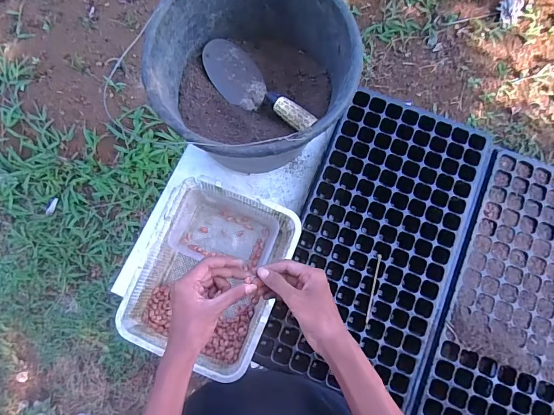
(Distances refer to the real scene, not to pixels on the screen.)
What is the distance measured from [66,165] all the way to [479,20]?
1.604 meters

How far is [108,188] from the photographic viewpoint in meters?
1.338

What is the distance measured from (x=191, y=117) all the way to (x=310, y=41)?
0.234 metres

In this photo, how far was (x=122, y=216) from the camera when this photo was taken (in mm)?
1336

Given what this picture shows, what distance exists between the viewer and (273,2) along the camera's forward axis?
1.977ft

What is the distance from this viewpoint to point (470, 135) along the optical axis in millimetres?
694

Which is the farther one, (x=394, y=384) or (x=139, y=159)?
(x=139, y=159)

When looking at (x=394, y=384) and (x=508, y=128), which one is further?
(x=508, y=128)

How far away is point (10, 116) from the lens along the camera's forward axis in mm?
1273

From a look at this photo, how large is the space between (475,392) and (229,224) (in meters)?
0.478

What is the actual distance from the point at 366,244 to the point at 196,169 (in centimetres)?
33.9

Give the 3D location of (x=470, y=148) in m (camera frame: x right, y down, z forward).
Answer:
(0.340, -0.104, 0.689)

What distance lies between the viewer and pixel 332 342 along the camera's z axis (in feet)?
1.441

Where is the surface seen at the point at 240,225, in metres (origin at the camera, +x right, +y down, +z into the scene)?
(-0.067, 0.032, 0.682)

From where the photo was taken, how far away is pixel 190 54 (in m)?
0.631

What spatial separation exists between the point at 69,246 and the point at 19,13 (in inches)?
33.41

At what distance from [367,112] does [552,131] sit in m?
1.105

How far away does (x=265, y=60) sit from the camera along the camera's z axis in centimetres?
67.9

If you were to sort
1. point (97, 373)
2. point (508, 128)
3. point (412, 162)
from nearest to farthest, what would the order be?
point (412, 162) → point (97, 373) → point (508, 128)

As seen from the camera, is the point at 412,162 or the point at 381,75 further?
the point at 381,75

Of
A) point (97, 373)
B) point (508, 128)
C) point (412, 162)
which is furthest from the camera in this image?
point (508, 128)

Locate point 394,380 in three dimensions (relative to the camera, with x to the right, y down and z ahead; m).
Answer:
(0.187, 0.277, 0.610)

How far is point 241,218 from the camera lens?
0.679 meters
